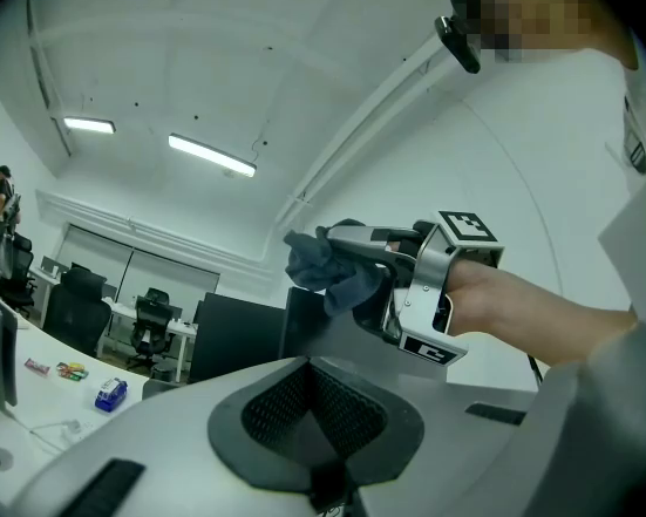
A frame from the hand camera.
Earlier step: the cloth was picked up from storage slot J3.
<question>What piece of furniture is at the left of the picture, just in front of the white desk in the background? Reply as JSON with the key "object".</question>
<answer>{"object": "office chair"}</answer>
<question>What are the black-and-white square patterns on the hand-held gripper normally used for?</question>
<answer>Visual position tracking</answer>
<question>The cloth seen at (324, 266) is how far from the surface at (448, 360) in mm? A rough figure will do. Tell me briefly.</question>
<answer>Around 158 millimetres, point to point.</answer>
<question>Let me know the depth of the cloth seen at (324, 266). Give it in mm. A rough figure will do. Tell me briefly.</question>
<answer>Close to 206 millimetres.</answer>
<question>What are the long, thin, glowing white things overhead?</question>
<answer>They are ceiling lights.</answer>
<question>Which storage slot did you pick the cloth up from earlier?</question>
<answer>I picked the cloth up from storage slot J3.</answer>
